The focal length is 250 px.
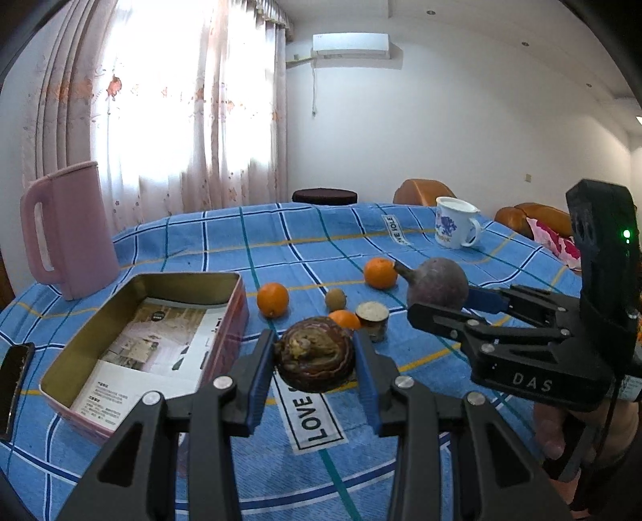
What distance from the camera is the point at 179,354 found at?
200 millimetres

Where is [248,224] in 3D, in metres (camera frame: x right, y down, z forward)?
(-0.127, -0.096, 0.456)

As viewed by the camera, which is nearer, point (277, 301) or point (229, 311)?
point (229, 311)

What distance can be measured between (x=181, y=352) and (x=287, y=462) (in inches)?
5.65

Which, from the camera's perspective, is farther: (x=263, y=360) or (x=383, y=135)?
(x=383, y=135)

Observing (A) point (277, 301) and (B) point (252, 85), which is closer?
(A) point (277, 301)

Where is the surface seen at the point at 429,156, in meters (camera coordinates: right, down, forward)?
(1.207, -1.236, 2.148)

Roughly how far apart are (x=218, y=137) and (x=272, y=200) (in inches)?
38.83

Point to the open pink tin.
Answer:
(225, 341)

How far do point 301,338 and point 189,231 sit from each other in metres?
0.412

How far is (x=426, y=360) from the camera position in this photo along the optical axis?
20.2cm

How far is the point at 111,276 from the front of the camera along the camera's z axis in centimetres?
32.2

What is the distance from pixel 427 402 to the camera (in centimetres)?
6.5

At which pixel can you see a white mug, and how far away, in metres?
[456, 223], 0.447 metres

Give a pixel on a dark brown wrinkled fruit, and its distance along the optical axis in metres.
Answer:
(315, 355), 0.103 metres

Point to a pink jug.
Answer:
(68, 229)

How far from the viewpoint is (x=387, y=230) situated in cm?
50.6

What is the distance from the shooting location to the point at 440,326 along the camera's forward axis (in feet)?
0.421

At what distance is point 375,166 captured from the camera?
2.348 meters

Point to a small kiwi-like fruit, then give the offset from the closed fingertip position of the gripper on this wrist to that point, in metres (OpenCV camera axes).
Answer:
(335, 299), offset (0.024, -0.006, 0.139)

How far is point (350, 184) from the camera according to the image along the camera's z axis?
2485 mm

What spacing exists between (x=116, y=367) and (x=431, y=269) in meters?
0.287
